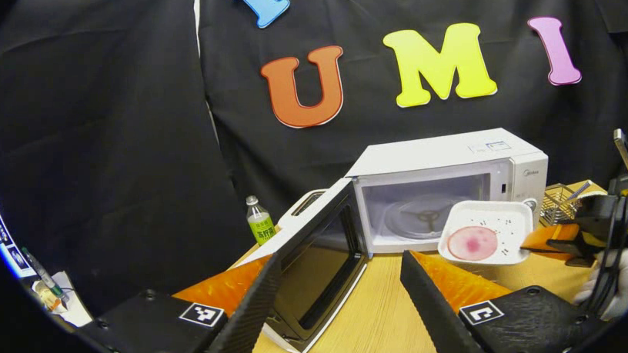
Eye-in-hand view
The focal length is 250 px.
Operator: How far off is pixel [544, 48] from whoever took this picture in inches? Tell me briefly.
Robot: From where the picture was taken, pixel [544, 48] is about 16.2 inches away.
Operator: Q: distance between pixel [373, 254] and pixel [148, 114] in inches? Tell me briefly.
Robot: The actual distance between pixel [373, 254] and pixel [148, 114] is close to 33.3 inches.
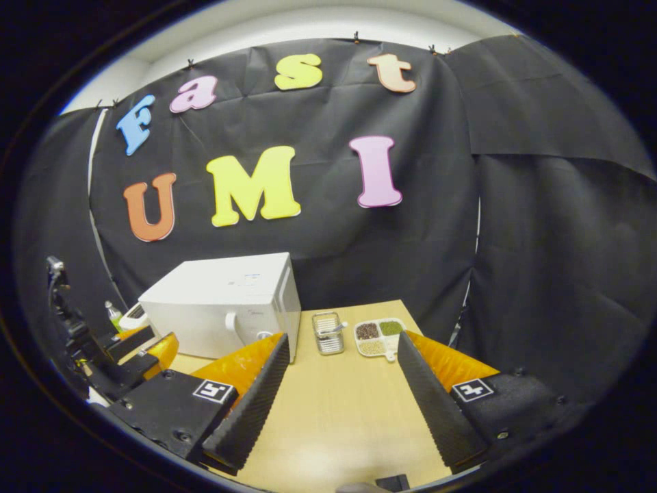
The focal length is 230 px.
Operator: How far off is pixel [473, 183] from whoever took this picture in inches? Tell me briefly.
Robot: From where the picture was taken, pixel [473, 183] is about 29.6 inches away.
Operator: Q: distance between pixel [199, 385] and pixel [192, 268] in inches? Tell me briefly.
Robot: The actual distance between pixel [199, 385] and pixel [192, 268] is close to 28.3 inches.
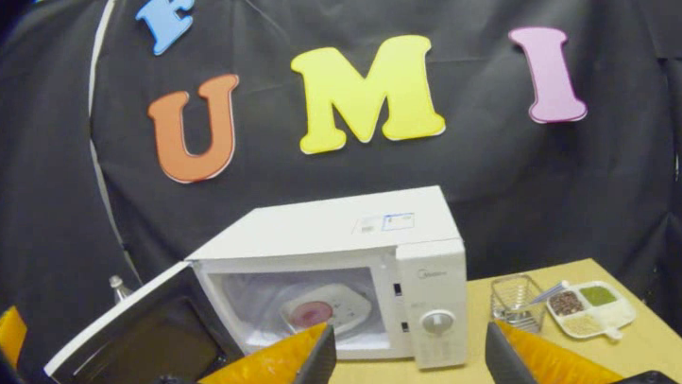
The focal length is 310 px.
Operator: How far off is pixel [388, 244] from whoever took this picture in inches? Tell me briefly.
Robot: From where the picture was taken, pixel [388, 244] is about 14.1 inches away.
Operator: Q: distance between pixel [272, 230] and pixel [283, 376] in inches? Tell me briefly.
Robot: The actual distance between pixel [272, 230] and pixel [283, 376] is close to 17.2 inches.
